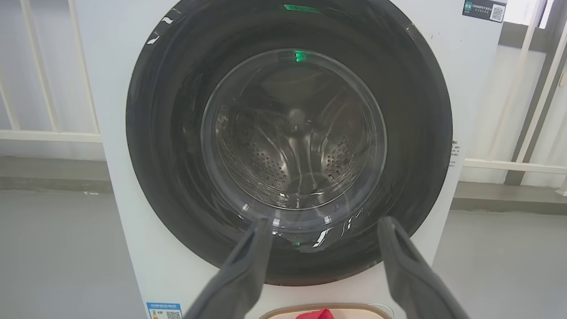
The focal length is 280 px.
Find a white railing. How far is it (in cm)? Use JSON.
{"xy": [56, 135], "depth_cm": 117.4}
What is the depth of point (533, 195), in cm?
149.0
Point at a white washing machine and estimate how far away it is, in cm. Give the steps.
Position in the image: (286, 94)
Opposite edges: (108, 162), (461, 162)
Span in pixels = 461 - 108 = 353 px
Real span: about 57.1 cm
Distance = focal length * real span / span in pixels = 280 * 57.1 / 353 = 45.3 cm
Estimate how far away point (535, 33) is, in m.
1.224
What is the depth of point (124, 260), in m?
0.832
